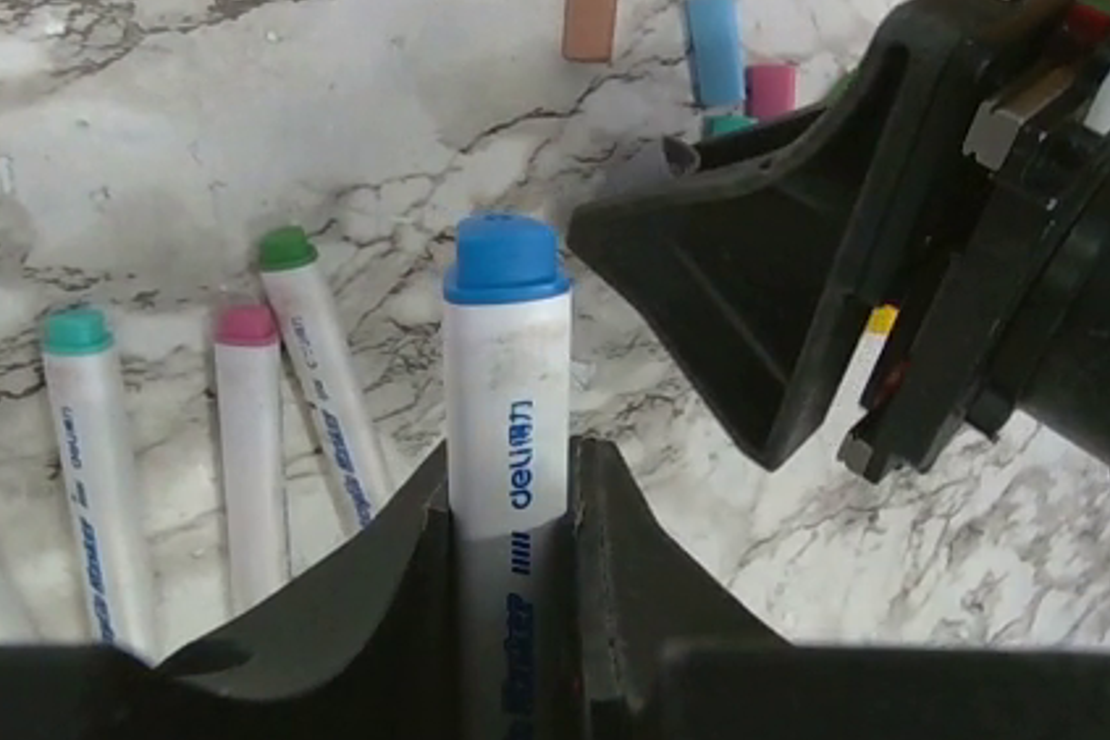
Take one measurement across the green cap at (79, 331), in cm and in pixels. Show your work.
Physical span ≈ 1.2 cm
Edge pixels: (43, 331), (108, 331)
Apparent span = 108 - 43 = 65 px
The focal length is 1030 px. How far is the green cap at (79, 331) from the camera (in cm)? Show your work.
Depth = focal length * physical span / apparent span = 1030 * 1.2 / 65 = 19.0 cm
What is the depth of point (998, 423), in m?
0.20
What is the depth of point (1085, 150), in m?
0.15
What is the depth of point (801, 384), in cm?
19.1
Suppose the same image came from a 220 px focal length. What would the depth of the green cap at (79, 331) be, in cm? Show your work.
Depth = focal length * physical span / apparent span = 220 * 1.2 / 65 = 4.1 cm
